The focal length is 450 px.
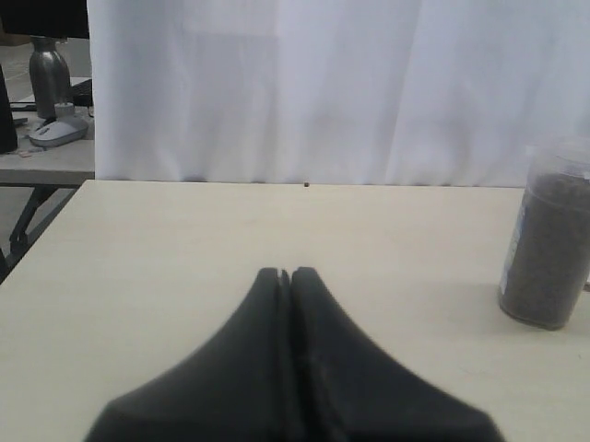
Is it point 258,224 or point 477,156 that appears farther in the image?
point 477,156

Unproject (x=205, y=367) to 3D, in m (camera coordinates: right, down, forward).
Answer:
(-0.013, 0.025, 0.067)

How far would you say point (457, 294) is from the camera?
46.6cm

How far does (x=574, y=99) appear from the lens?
2.165ft

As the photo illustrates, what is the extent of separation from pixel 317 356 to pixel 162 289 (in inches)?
15.96

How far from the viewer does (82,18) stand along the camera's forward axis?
77.3cm

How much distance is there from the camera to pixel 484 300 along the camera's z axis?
1.511 ft

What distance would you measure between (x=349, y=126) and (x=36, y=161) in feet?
1.671

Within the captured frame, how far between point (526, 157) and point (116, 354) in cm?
62.4

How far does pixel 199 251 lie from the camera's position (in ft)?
1.681

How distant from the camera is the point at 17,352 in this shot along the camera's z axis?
371 millimetres

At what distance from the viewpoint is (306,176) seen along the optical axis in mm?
687

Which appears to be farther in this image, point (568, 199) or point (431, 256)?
point (431, 256)

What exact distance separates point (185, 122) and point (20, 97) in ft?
2.552

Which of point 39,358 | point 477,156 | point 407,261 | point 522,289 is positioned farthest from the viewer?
point 477,156

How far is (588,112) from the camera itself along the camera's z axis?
0.670m

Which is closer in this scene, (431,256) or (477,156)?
(431,256)

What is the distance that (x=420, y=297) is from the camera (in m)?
0.459

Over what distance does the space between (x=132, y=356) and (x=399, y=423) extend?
364mm

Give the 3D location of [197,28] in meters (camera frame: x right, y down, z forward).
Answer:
(-0.122, -0.220, 0.582)

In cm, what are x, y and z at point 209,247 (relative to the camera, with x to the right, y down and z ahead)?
(-9.6, 5.4, 52.3)

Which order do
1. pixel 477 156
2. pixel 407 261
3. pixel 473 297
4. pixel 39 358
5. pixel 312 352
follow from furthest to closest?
pixel 477 156
pixel 407 261
pixel 473 297
pixel 39 358
pixel 312 352

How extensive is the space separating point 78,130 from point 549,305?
795 mm
